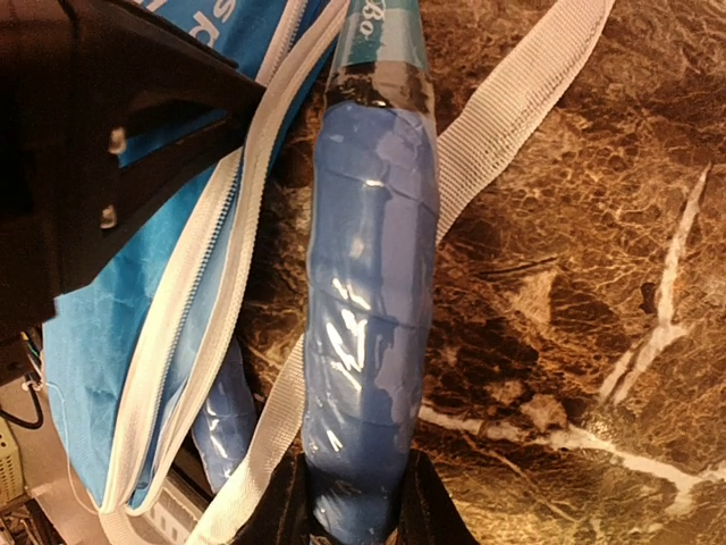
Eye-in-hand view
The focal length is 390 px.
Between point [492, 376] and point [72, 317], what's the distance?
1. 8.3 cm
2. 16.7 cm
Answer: 2
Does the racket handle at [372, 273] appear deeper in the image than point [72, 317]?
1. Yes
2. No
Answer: 2
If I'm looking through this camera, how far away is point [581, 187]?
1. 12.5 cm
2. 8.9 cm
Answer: 2
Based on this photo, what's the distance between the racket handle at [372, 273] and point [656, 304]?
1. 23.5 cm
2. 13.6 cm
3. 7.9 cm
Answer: 3
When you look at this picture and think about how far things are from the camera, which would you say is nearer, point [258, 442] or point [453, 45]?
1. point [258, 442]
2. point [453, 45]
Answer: 2
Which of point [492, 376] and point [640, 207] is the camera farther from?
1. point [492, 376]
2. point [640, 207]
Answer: 1
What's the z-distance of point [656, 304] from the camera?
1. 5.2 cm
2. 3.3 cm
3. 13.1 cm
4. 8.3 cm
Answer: 4
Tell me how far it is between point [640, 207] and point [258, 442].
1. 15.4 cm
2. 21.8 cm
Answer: 1
